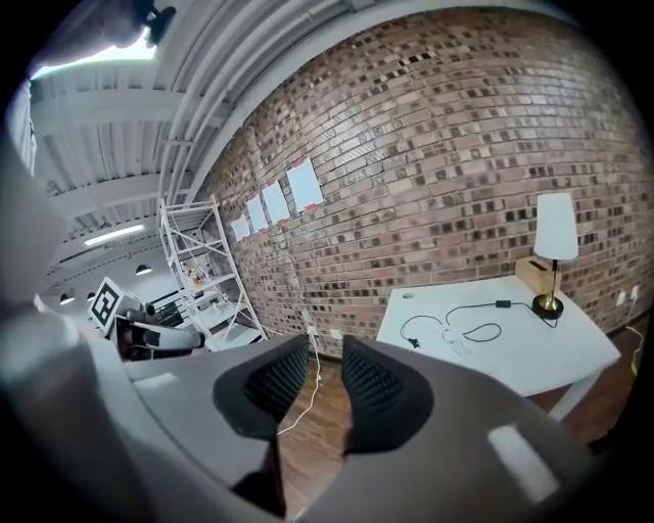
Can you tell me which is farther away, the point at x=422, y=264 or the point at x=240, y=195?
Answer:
the point at x=240, y=195
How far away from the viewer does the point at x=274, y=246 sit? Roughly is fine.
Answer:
approx. 1239 mm
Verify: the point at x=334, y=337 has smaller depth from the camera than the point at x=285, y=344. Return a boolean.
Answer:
false
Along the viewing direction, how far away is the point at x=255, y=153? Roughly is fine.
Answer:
approx. 1062 mm
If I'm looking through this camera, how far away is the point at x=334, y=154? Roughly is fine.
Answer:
approx. 775 mm
